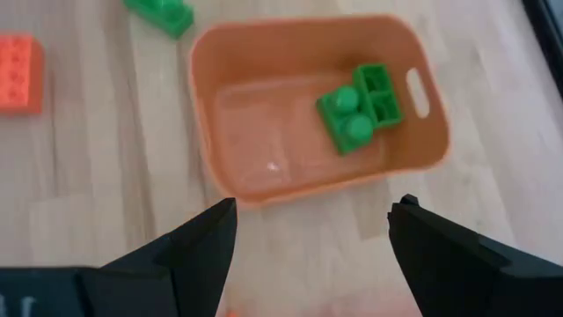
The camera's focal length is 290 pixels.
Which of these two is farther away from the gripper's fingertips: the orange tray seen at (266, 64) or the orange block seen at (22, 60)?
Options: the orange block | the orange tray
the orange block

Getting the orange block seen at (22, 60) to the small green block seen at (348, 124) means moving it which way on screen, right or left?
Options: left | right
right

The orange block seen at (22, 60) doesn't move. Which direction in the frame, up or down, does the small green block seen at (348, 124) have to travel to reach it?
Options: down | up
up

